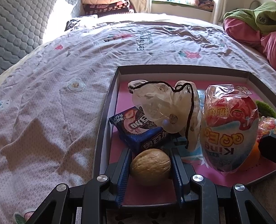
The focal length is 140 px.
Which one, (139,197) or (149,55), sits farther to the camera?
(149,55)

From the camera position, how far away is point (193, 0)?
6.485ft

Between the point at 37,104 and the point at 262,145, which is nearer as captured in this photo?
the point at 262,145

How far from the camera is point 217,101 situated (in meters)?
0.096

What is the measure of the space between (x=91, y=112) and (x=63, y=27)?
115.1 cm

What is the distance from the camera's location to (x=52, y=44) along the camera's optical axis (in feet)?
1.570

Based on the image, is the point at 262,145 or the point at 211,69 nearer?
the point at 262,145

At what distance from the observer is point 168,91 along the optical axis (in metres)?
0.121

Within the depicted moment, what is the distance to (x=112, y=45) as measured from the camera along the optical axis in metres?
0.402

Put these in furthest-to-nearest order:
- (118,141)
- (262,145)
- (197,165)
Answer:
1. (118,141)
2. (197,165)
3. (262,145)

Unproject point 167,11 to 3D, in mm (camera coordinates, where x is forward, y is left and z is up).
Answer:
(2139, -522, 1957)

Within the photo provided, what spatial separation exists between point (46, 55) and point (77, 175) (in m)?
0.462

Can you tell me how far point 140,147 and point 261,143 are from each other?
4.07 inches

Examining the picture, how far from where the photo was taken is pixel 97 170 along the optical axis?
0.108 metres

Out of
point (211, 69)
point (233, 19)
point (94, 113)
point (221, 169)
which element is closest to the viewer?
point (221, 169)

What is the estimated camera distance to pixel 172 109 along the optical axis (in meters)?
0.113

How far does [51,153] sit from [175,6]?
2960 millimetres

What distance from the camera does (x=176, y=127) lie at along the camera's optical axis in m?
0.115

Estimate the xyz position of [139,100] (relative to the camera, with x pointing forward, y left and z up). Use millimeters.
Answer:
(131, -1, 11)

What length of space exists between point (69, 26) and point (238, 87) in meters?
1.238

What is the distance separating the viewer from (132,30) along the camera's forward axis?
1.803ft

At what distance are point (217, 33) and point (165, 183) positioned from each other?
0.872 m

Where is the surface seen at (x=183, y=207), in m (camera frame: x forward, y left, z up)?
(0.062, -0.024, -0.053)
